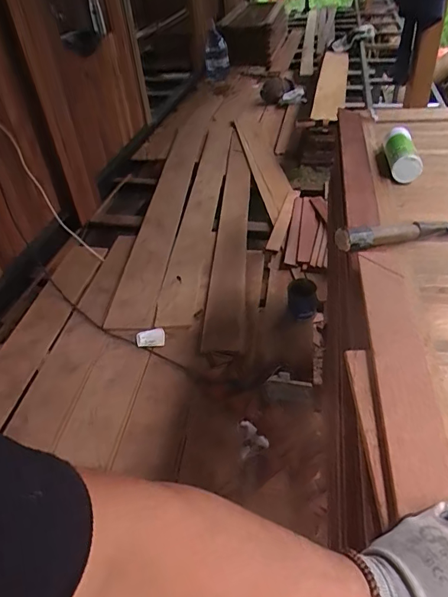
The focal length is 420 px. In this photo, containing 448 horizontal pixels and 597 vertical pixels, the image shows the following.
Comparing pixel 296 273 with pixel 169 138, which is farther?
pixel 169 138

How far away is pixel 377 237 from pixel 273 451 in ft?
2.50

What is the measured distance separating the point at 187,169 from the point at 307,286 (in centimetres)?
131.6

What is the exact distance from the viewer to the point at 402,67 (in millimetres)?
1560

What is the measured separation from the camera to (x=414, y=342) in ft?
1.78

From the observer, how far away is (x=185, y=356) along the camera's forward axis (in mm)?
1526

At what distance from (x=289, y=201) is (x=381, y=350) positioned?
1743 millimetres

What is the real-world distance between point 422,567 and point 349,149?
975mm

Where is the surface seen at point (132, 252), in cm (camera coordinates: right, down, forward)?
(-43.7, -21.8, 201.8)

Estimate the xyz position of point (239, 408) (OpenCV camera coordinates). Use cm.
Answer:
(4.7, 34.0, 131.4)

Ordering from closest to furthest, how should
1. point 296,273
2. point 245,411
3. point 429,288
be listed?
point 429,288 < point 245,411 < point 296,273

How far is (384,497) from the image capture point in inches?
16.62

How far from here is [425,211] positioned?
87.2cm

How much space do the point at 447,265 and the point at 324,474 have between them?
72.1cm

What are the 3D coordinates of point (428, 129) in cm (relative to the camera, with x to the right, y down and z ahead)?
(56.3, -46.5, 116.6)

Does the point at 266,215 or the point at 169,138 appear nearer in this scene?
the point at 266,215

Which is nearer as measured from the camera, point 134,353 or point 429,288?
point 429,288

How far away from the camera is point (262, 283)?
1853mm

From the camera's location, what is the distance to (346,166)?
1021 mm

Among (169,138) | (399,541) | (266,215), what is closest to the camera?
(399,541)

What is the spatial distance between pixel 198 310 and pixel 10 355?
0.71 m

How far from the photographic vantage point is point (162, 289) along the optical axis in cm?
175.7

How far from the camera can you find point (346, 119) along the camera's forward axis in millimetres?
1218
